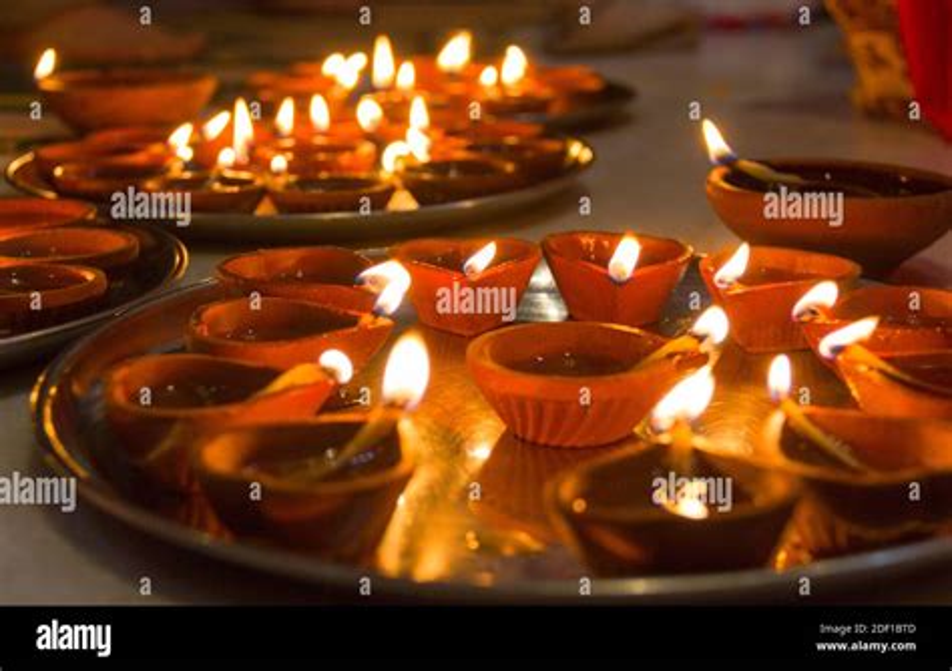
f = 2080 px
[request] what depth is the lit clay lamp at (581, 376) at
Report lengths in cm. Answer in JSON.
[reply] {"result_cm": 64}
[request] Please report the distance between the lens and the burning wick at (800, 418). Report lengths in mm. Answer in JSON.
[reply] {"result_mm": 566}
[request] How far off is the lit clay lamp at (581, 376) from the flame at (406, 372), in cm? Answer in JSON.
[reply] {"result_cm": 8}
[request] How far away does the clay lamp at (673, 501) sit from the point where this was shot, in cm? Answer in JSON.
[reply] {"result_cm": 55}
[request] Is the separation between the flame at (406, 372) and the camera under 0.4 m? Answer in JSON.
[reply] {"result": false}
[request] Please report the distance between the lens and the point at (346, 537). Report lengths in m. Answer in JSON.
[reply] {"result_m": 0.54}
